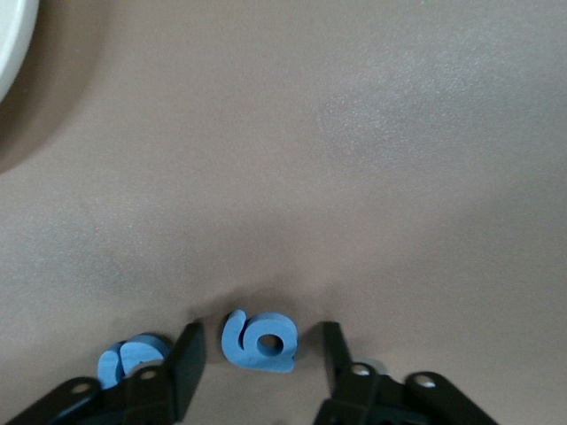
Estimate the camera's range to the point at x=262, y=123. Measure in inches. 5.8 in.
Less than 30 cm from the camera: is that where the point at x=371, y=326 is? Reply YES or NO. YES.
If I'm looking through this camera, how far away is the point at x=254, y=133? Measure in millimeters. 148 mm.
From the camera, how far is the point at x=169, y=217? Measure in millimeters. 151 mm.
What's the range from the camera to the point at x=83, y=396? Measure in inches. 4.0 in.
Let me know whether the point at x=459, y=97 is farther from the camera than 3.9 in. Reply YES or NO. YES.
